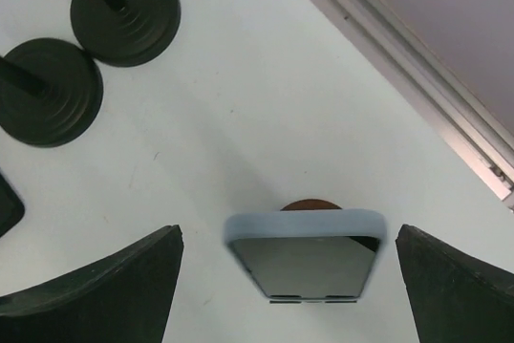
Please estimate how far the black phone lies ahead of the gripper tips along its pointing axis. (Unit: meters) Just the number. 0.136
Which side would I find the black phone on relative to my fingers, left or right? left
